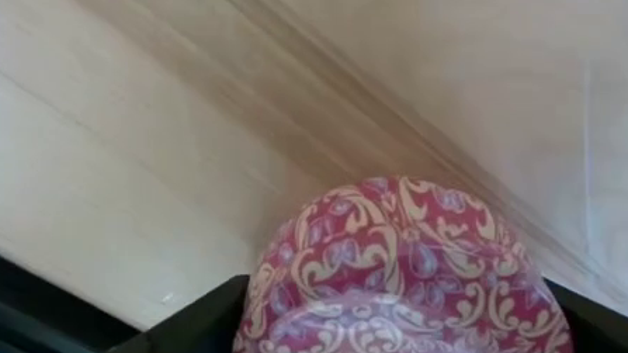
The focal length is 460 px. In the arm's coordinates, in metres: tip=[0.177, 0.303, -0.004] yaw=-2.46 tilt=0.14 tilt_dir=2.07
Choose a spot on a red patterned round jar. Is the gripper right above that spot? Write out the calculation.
Red patterned round jar: pixel (403, 326)
Where the gripper would land: (395, 299)
Offset right in the picture ≈ 0.000 m
Offset up in the picture ≈ 0.014 m, after correcting for the viewing angle (in raw pixels, the point is below the landing spot)
Picture right, in the arm's axes = (cos(yaw), sin(yaw)) = (cos(-2.46), sin(-2.46)) = (-0.777, -0.630)
Picture up, in the arm's axes = (-sin(yaw), cos(yaw)) = (0.630, -0.777)
Move = offset right · picture right + offset up · picture up = 0.000 · (-0.777, -0.630) + 0.014 · (0.630, -0.777) = (0.009, -0.011) m
Goal = tip + move = (0.177, 0.303) + (0.009, -0.011) = (0.186, 0.292) m
Distance to move = √(0.009² + (-0.011)²) = 0.014 m
Lined up (within 0.02 m)? 0.014 < 0.02, so yes
